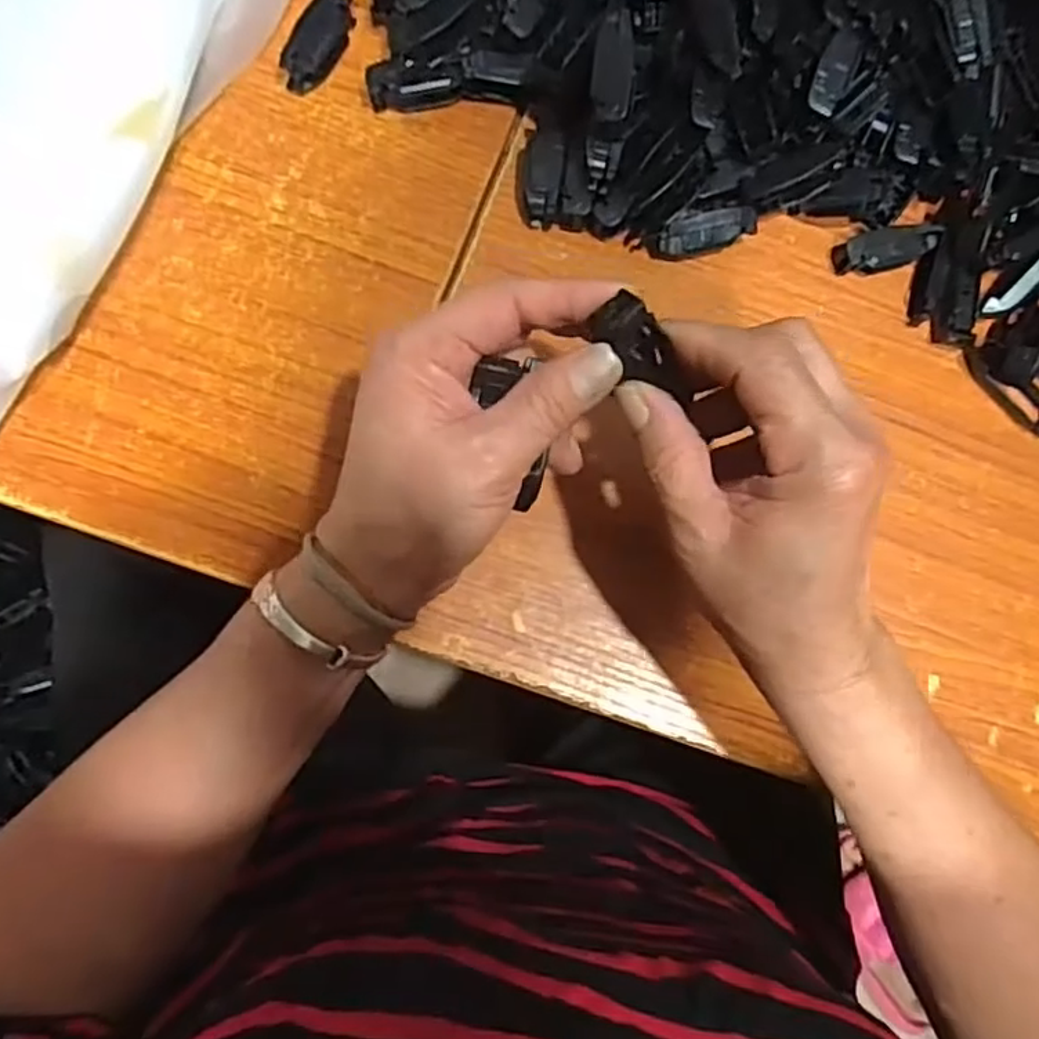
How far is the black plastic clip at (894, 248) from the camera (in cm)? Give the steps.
Opposite edges: (830, 259), (943, 234)
Actual size: about 5.8 cm
Size in pixels = sqrt((943 - 830)^2 + (259 - 234)^2) = 116 px
Focal length: about 800 px
Depth = focal length * actual size / size in pixels = 800 * 5.8 / 116 = 40.0 cm
